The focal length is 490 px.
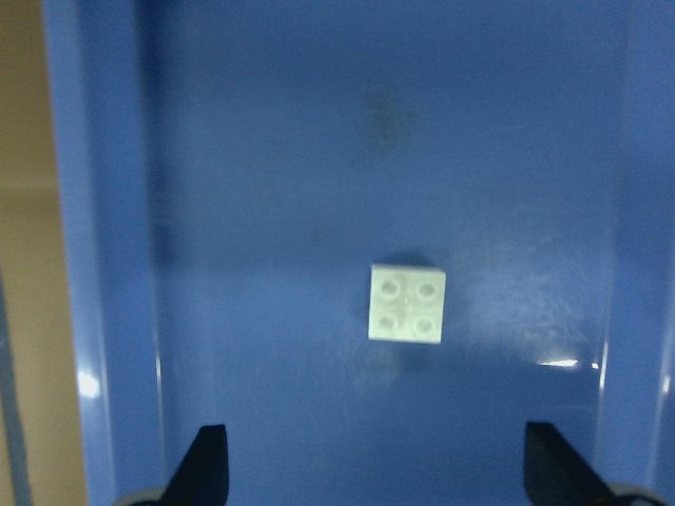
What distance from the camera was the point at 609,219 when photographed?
0.23 meters

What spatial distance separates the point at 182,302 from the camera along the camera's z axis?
0.799 feet

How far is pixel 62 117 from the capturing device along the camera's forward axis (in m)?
0.20

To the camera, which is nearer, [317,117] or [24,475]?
[317,117]

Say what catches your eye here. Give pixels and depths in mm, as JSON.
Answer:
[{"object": "tray floor", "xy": [406, 304], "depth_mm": 219}]

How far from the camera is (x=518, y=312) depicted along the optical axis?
0.24m

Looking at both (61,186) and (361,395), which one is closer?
(61,186)

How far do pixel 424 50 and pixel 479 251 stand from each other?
0.10 metres

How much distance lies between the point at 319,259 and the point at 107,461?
0.437 feet

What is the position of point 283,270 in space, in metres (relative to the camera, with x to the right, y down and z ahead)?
(-0.029, 0.009, 0.239)

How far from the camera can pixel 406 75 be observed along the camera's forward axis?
0.23 metres

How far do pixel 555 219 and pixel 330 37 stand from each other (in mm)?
135

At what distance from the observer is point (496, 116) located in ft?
0.74

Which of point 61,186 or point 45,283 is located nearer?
point 61,186

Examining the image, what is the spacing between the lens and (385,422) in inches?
9.69

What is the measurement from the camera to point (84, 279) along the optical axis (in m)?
0.21

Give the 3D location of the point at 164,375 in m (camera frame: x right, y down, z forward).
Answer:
(-0.090, 0.062, 0.246)

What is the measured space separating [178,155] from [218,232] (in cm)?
4.1
